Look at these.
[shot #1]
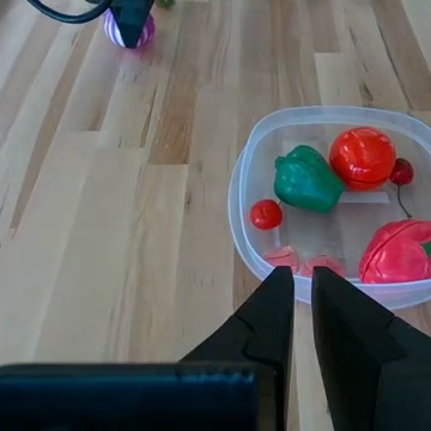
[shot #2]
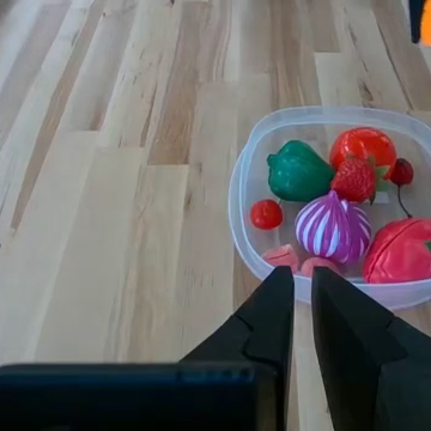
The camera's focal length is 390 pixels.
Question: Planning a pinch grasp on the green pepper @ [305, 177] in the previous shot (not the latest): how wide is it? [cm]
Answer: 4.7

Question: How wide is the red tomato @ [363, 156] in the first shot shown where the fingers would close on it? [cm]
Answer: 5.4

